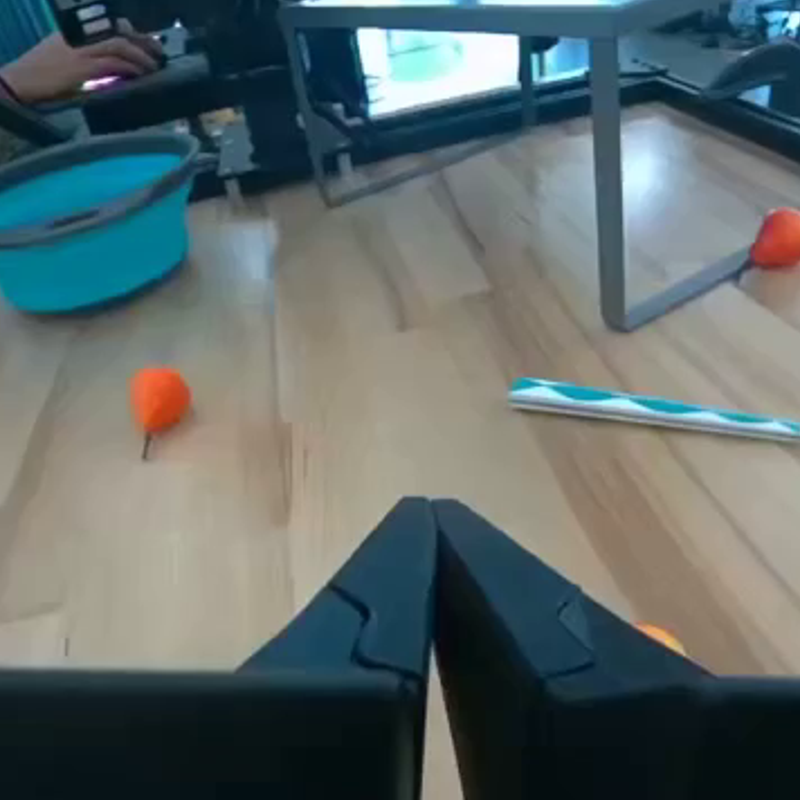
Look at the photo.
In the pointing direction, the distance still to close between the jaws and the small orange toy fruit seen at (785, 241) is 30 cm.
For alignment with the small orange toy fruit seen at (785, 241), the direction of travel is right.
